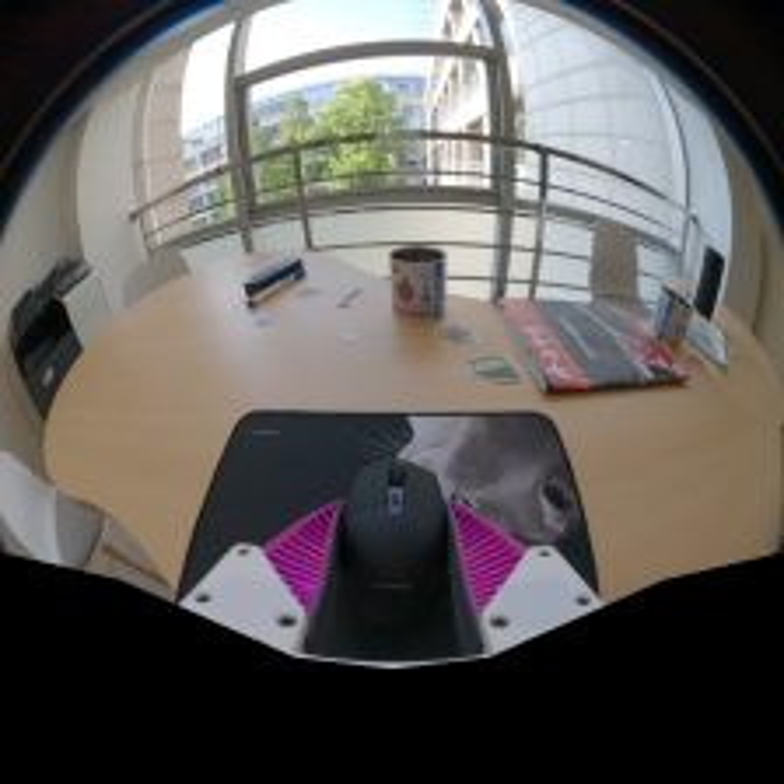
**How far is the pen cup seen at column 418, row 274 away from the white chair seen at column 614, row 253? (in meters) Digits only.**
1.319

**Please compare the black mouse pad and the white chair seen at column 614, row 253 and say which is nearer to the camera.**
black mouse pad

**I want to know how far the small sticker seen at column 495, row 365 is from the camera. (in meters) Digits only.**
0.324

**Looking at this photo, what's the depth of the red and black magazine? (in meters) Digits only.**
0.339

